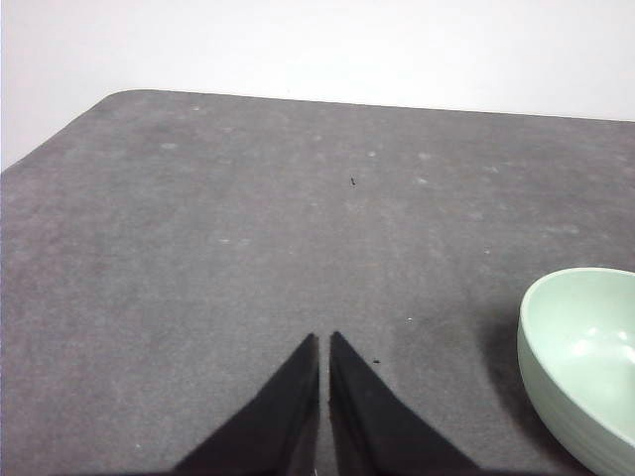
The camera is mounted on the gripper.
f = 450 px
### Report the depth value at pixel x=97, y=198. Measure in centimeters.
Roughly 40.9 cm from the viewpoint.

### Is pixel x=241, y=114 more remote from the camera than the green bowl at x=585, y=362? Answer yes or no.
yes

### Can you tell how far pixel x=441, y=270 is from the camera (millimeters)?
Roughly 357 mm from the viewpoint.

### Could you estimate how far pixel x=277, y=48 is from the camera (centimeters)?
That's 66.3 cm.

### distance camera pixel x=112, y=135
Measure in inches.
Close to 21.2 in.

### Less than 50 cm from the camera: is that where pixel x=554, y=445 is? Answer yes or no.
yes

